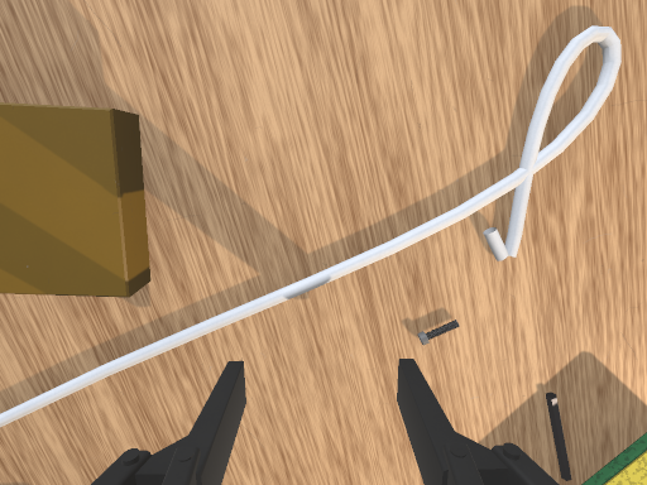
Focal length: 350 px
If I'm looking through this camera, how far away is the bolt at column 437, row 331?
About 17.1 centimetres.
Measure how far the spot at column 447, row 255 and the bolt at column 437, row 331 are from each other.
About 3.8 centimetres.
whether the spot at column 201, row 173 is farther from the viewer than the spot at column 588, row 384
No.
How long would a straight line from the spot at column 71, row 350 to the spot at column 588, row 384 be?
About 26.6 centimetres.
